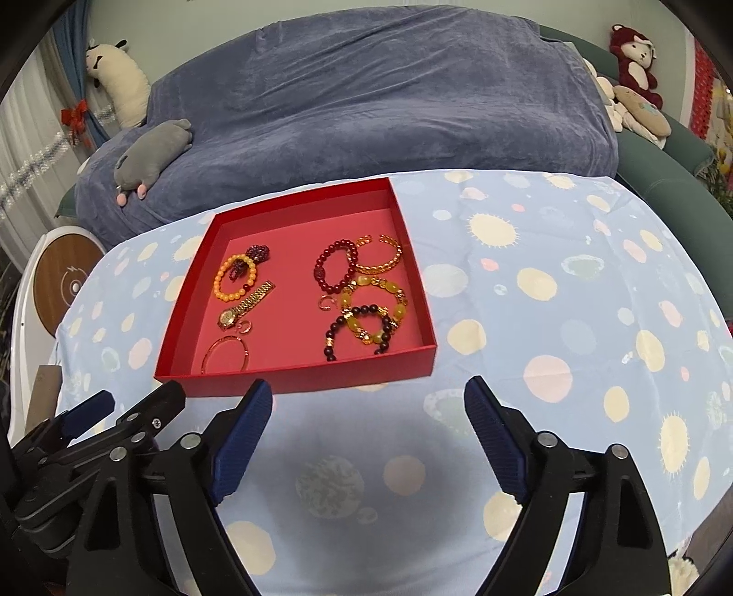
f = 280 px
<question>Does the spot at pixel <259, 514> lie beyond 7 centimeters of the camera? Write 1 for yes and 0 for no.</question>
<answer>1</answer>
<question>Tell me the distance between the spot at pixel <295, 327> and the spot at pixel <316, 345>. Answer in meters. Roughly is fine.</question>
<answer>They're about 0.03 meters apart.</answer>
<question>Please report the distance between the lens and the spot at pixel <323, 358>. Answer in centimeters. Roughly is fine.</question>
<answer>Maybe 24 centimeters.</answer>
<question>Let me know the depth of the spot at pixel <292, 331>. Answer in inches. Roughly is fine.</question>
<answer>Close to 10 inches.</answer>
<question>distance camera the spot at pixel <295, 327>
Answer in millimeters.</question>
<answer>269 millimeters or so.</answer>
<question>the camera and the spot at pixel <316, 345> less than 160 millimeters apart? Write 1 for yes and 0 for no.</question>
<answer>0</answer>
